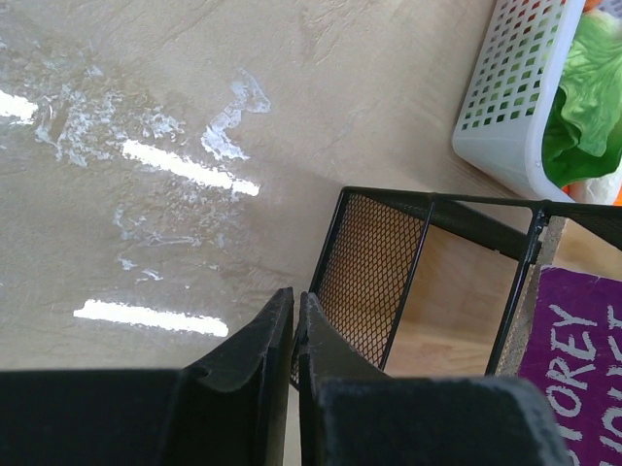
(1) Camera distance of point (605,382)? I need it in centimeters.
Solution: 14
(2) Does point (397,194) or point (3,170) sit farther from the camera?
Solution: point (397,194)
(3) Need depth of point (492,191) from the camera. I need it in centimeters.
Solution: 40
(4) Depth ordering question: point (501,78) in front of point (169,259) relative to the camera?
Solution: nope
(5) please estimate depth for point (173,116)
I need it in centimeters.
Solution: 23
